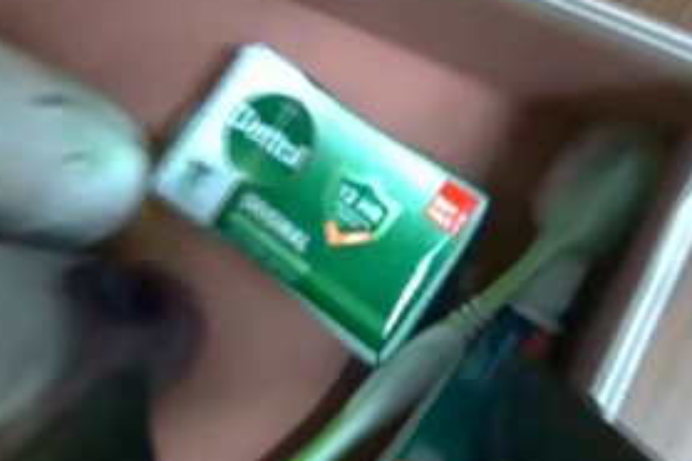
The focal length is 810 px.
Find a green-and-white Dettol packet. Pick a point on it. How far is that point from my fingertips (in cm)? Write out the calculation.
Where the fingertips would meet: pixel (297, 398), depth ≈ 9.5 cm
Green-and-white Dettol packet: pixel (281, 172), depth ≈ 23.7 cm
Ahead = object depth - fingertip depth = 23.7 - 9.5 = 14.2 cm
Right of the fingertips ≈ -0.6 cm
Down from the fingertips ≈ -1.7 cm
Total distance = √(ahead² + right² + down²) = √(14.2² + (-0.6)² + (-1.7)²) = 14.3 cm
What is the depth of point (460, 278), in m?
0.24
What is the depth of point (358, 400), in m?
0.24
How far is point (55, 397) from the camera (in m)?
0.18
